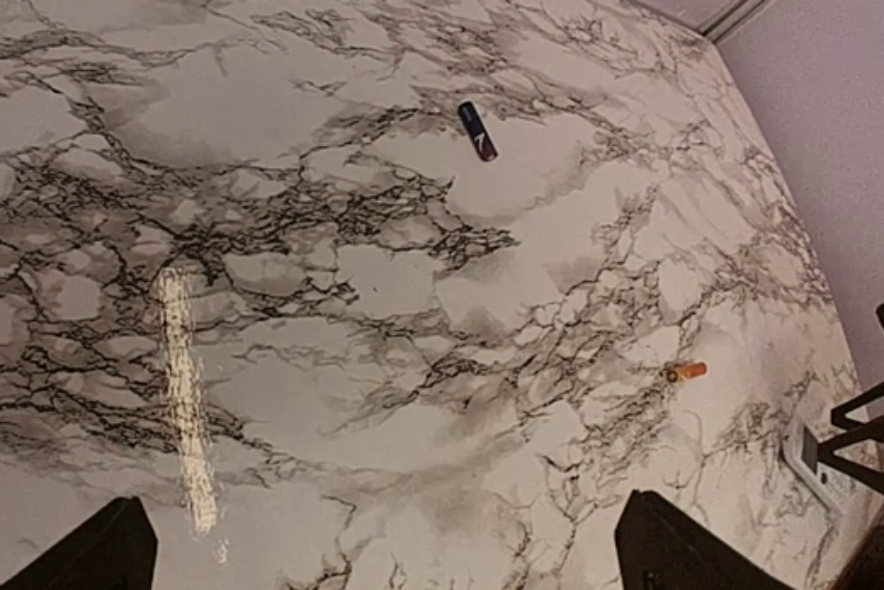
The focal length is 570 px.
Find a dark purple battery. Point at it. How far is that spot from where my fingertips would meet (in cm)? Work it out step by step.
Where the fingertips would meet: at (385, 536), depth ≈ 9.3 cm
Dark purple battery: at (473, 123), depth ≈ 37.7 cm
Ahead = object depth − fingertip depth = 37.7 − 9.3 = 28.4 cm
Right of the fingertips ≈ 6.2 cm
Down from the fingertips ≈ -13.0 cm
Distance = √(ahead² + right² + down²) = √(28.4² + 6.2² + (-13.0)²) = 31.8 cm
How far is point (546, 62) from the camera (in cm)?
46.8
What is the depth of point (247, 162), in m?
0.294
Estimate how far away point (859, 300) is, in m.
0.573
